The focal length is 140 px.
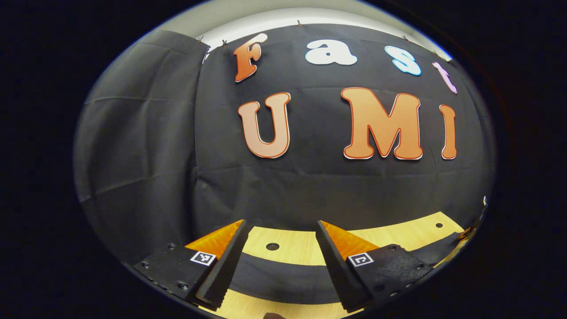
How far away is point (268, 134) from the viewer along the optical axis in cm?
48.2

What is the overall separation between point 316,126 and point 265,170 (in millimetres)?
248

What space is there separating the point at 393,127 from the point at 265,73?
0.499 meters

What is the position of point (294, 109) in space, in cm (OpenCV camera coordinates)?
(3.7, -19.5, 43.6)

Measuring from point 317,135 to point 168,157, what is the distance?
22.54 inches

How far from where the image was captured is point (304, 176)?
466 millimetres

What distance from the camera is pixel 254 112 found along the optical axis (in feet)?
1.535

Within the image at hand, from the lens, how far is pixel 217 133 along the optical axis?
19.99 inches

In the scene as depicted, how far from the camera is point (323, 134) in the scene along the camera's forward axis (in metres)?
0.426

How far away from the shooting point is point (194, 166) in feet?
1.683

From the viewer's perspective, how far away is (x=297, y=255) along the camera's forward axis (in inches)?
11.91

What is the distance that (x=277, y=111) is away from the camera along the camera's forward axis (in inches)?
17.55

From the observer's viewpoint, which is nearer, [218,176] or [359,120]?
[359,120]

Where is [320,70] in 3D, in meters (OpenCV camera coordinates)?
(0.127, -0.356, 0.380)

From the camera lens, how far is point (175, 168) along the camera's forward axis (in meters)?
0.452

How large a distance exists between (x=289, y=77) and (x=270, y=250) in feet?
2.096

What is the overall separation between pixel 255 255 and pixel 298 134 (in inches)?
17.34

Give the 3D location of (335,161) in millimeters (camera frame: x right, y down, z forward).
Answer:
(165, 2, 424)

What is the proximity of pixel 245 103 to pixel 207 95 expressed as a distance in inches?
7.65
